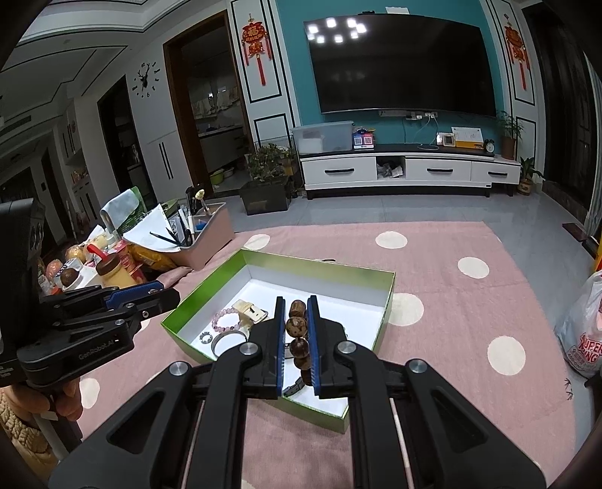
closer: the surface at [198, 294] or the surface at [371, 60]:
the surface at [198, 294]
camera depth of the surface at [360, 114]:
175 cm
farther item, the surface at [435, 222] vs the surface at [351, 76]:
the surface at [351, 76]
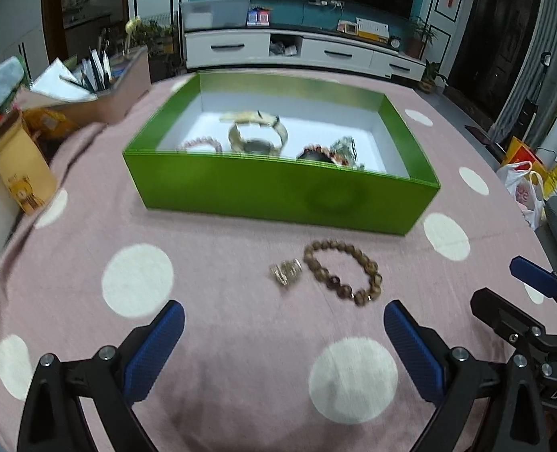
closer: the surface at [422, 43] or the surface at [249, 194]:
the surface at [249, 194]
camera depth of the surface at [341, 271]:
21 cm
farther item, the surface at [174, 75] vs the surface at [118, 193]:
the surface at [174, 75]
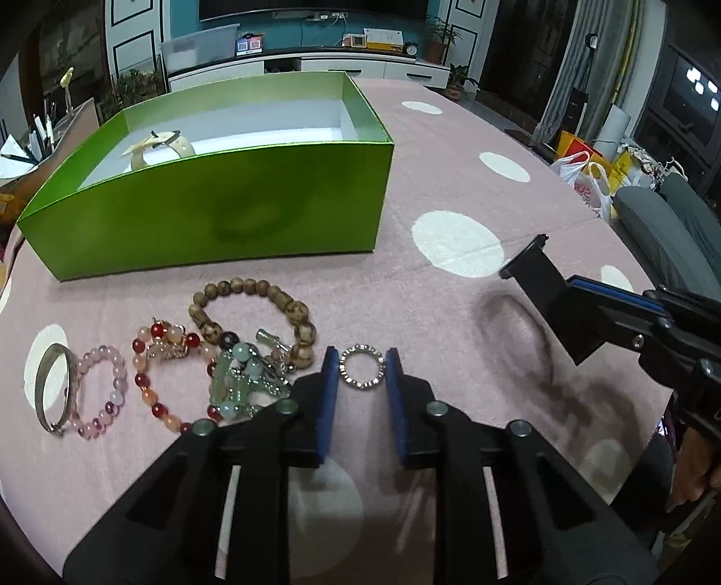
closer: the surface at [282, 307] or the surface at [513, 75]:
the surface at [282, 307]
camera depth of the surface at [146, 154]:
24 cm
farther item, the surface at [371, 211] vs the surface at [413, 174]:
the surface at [413, 174]
